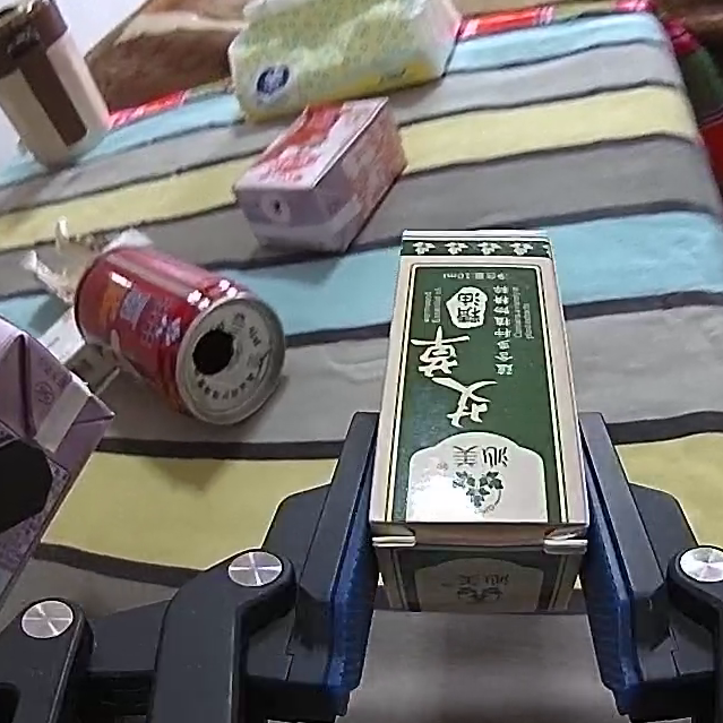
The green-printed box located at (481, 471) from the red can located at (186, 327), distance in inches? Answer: 6.0
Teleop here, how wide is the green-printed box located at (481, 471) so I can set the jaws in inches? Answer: 1.2
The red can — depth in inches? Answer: 8.5
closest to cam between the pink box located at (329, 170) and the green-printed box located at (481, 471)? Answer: green-printed box
